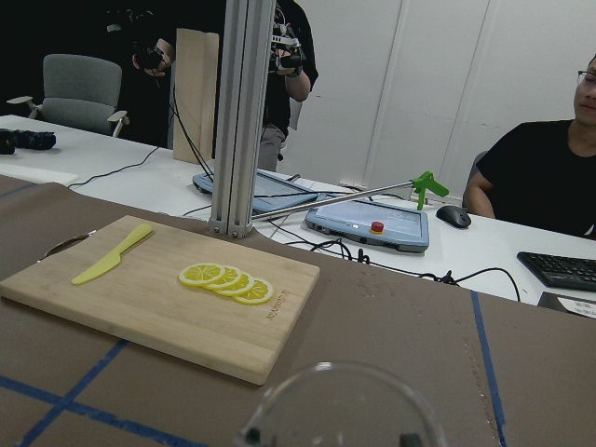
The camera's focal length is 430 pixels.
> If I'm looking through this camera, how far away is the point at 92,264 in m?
0.556 metres.
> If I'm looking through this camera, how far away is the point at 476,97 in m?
2.321 metres.
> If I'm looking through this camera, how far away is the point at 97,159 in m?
1.295 metres.
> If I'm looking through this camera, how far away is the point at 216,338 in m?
0.462 metres.
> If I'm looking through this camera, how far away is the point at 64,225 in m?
0.676 metres.
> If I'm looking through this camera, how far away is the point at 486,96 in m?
2.308 metres.
